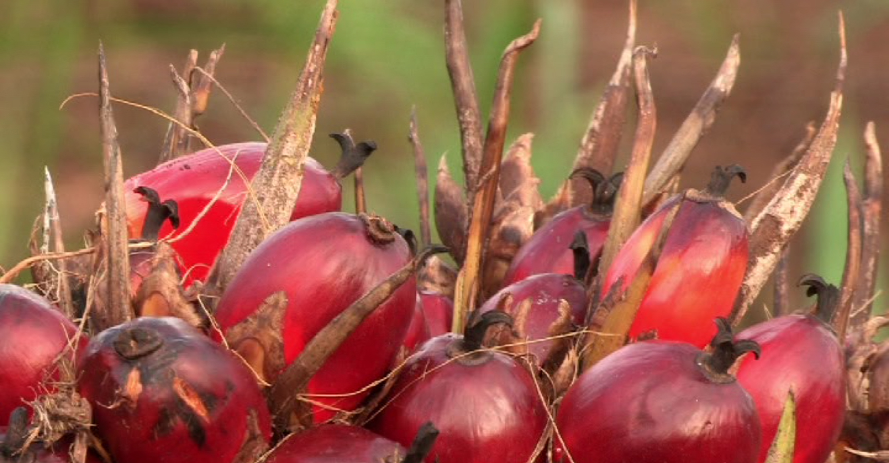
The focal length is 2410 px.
Operator: Camera distance of the reddish-purple fruit at (318, 298)?
Robot: Roughly 41.9 cm
Operator: Distance from camera to the ripe palm fruit at (686, 263): does it exceed 20 cm? (Y/N)
Robot: Y
Operator: how far the reddish-purple fruit at (318, 298) from the ripe palm fruit at (686, 263)
Robot: Roughly 7.4 cm
